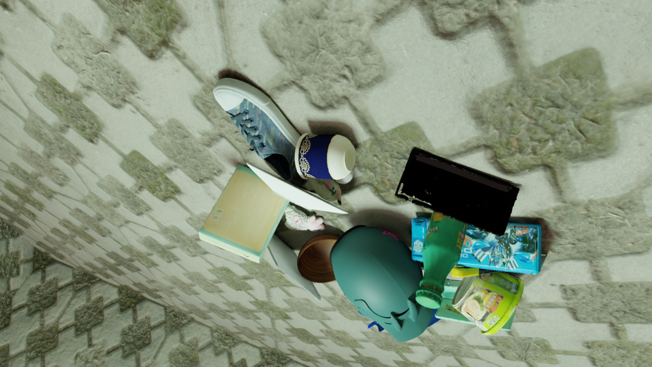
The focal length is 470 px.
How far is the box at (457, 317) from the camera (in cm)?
112.9
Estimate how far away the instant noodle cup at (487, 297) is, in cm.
101.2
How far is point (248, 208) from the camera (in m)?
1.02
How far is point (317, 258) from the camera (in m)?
1.18
